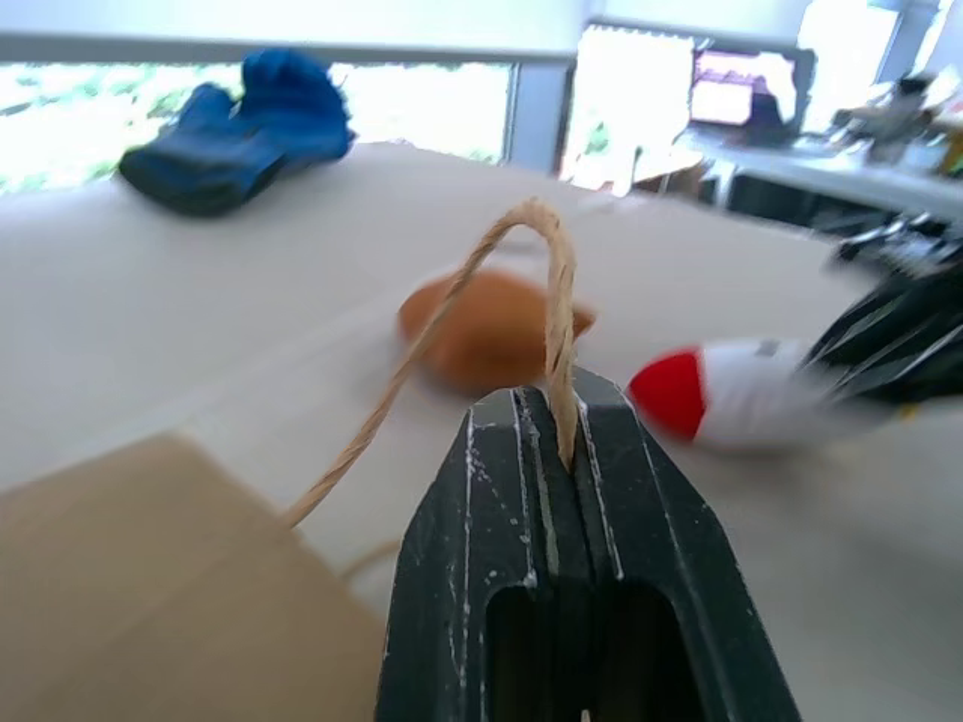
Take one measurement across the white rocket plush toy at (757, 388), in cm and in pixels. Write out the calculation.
Physical size: about 4.9 cm
Endpoints: (757, 340), (757, 452)
Size in the image = 452 - 340 = 112 px
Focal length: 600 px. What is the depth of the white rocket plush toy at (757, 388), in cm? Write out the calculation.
Distance = focal length * physical size / size in the image = 600 * 4.9 / 112 = 26.2 cm
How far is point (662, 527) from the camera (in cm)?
6.0
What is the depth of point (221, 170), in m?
0.478
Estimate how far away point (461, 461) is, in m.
0.069
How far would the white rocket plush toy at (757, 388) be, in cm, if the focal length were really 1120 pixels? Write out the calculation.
Distance = focal length * physical size / size in the image = 1120 * 4.9 / 112 = 49.0 cm
